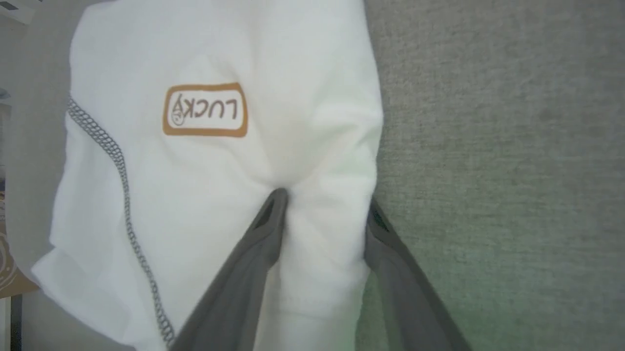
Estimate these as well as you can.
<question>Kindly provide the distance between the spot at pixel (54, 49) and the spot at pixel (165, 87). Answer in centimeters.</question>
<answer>18.4 centimeters.</answer>
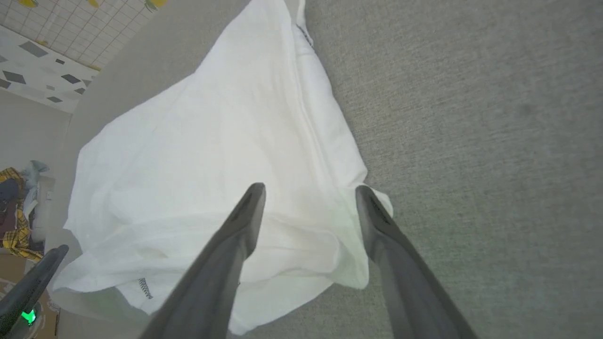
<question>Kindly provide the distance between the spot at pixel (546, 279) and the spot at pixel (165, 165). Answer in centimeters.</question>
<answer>24.8 centimeters.</answer>
